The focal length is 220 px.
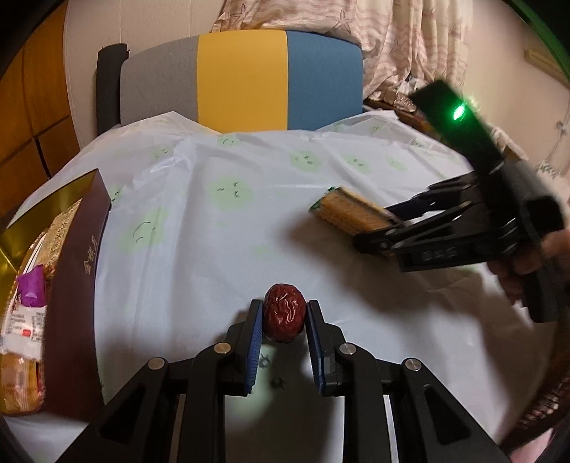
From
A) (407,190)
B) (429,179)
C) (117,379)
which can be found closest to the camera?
(117,379)

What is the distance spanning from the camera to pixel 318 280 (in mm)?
155

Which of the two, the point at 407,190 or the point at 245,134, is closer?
the point at 407,190

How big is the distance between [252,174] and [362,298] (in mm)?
191

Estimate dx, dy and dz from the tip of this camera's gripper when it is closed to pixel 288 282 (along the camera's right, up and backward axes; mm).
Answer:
(4, 12, -22)

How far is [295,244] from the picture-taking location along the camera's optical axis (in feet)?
0.588

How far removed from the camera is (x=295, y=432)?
85mm

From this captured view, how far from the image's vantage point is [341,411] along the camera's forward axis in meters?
0.093

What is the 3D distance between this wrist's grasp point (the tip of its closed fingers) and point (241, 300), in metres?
0.029

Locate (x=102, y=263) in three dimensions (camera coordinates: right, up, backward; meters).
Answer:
(-0.162, -0.012, -0.148)

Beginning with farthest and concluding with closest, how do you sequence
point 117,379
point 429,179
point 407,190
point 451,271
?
point 429,179 > point 407,190 > point 451,271 > point 117,379

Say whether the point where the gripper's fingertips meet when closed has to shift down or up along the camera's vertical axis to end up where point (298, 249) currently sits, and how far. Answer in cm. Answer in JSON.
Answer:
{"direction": "up", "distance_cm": 3.5}

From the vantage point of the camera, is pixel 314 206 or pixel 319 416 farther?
pixel 314 206

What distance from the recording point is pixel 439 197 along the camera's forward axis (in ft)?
0.534

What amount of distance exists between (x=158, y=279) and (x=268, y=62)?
0.897 m

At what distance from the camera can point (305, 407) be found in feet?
0.311

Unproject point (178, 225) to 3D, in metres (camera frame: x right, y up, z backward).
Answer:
(-0.096, 0.023, -0.186)

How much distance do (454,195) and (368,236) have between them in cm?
9.8

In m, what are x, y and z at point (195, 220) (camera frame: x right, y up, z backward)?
(-0.081, 0.027, -0.192)

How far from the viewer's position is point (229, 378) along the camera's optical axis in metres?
0.066

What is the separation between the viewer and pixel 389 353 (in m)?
0.116

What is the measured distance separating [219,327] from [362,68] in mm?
1096

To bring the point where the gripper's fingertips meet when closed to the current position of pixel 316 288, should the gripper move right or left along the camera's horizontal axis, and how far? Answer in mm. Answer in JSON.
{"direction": "right", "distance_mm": 24}

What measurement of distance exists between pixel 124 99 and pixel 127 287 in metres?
0.936

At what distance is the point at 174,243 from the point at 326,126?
0.875m

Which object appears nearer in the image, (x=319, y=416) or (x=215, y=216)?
(x=319, y=416)

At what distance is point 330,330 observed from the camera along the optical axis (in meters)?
0.091
